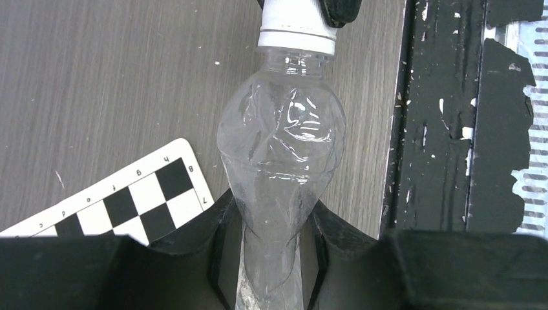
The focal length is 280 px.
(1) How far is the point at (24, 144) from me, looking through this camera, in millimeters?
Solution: About 353 millimeters
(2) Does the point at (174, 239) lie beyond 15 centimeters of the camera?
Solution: No
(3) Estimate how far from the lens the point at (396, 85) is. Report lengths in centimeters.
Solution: About 27.1 centimeters
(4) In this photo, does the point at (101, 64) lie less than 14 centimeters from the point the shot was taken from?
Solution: No
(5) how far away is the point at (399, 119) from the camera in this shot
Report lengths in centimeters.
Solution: About 26.9 centimeters
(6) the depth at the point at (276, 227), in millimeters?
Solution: About 102 millimeters
